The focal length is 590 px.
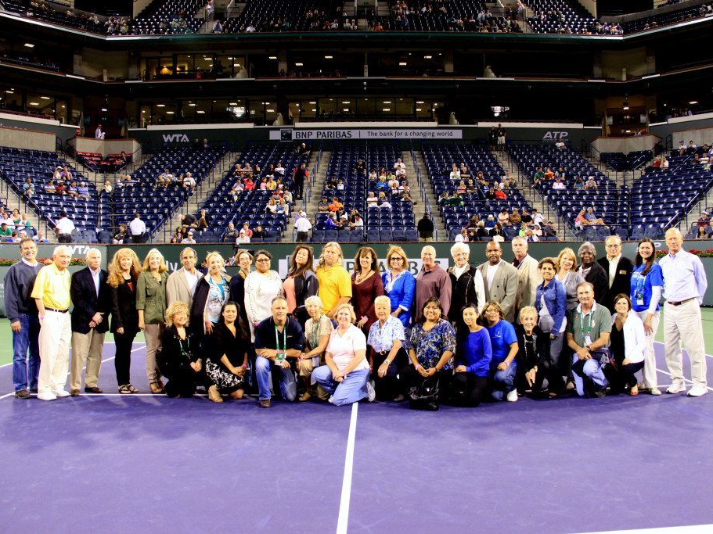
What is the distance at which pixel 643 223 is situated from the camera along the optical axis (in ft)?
76.4

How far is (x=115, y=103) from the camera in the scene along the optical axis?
124 ft

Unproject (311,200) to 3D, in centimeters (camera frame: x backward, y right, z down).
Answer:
(-2682, -205, -301)

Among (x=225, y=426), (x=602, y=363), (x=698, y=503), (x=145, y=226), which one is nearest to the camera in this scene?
(x=698, y=503)

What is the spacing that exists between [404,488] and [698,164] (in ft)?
97.2

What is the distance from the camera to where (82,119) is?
119 ft

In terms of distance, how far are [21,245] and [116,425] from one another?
9.72 ft

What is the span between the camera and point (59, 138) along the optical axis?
111ft

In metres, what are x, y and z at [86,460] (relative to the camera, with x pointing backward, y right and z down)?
(-5.34, -2.41, 1.73)

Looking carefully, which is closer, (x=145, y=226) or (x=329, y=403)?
(x=329, y=403)

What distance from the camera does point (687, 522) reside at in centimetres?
390

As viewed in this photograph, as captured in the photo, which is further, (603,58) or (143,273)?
(603,58)

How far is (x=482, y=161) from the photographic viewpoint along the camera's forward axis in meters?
31.1

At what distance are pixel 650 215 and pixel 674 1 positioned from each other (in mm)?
22360

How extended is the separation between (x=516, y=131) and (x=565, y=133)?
118 inches

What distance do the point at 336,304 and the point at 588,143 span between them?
3179cm

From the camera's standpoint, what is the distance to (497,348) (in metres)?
7.56

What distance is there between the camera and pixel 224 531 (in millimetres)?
3913

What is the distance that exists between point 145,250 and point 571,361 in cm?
1580

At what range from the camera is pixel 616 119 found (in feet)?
122

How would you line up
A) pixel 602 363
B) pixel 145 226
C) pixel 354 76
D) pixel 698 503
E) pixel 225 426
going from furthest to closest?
pixel 354 76, pixel 145 226, pixel 602 363, pixel 225 426, pixel 698 503

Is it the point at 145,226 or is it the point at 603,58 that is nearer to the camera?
the point at 145,226

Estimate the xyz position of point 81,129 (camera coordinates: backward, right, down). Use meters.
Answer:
(-35.17, -16.17, -8.09)
